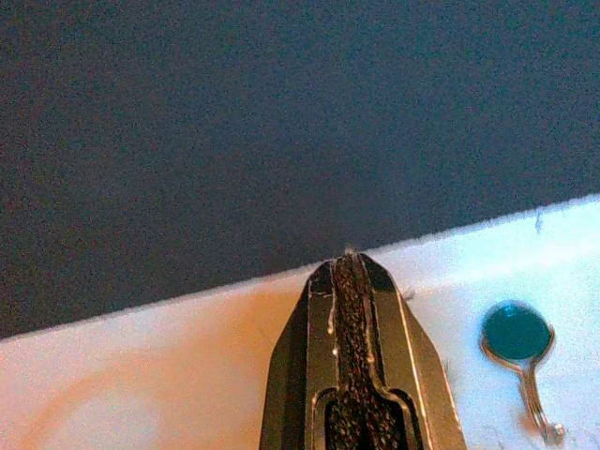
Q: Depth ordering question: point (x=71, y=237) in front of point (x=334, y=16) relative to the camera? Yes or no?
A: no
Q: What's the depth of point (x=512, y=388) in this frame?
A: 11.7 cm
Q: Checking: how far is point (x=558, y=37) from my camera right now?
A: 11.6 cm
Q: Which has the larger depth value, point (x=333, y=320) or point (x=221, y=260)?
A: point (x=221, y=260)
Q: Estimate depth: point (x=146, y=204).
A: 14.0 cm
